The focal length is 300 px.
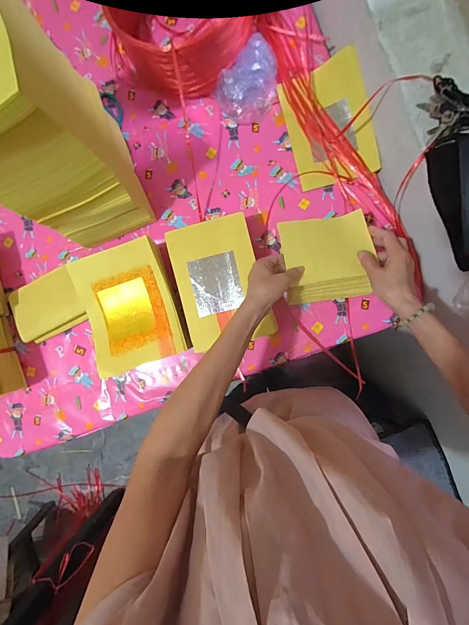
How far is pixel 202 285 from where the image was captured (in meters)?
0.558

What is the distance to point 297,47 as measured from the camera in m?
0.619

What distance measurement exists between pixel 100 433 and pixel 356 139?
5.035 ft

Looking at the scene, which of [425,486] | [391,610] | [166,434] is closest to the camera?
[391,610]

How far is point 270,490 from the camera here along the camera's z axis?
0.260 metres

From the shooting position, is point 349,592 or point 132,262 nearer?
point 349,592

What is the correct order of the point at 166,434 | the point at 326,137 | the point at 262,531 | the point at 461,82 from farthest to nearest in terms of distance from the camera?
the point at 326,137, the point at 461,82, the point at 166,434, the point at 262,531

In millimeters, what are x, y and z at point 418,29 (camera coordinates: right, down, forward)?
(295, -453, 480)

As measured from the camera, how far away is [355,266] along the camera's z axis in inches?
19.39

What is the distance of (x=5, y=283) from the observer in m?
0.667

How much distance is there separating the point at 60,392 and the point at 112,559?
502 millimetres

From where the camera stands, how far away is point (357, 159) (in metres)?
0.607

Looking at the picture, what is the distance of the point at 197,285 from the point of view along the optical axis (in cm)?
55.8

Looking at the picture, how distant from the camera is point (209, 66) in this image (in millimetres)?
575

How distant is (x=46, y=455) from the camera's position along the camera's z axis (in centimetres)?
142.1

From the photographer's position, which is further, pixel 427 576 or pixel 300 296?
pixel 300 296

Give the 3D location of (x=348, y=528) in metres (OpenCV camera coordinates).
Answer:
(0.079, 0.150, 0.208)

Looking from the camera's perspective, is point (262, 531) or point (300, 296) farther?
point (300, 296)

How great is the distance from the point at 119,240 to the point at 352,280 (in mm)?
488

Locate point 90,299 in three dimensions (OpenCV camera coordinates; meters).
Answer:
(-0.272, -0.025, 0.565)

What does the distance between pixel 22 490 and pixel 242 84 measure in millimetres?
1861

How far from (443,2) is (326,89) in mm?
202

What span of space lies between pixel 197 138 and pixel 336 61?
31.2cm
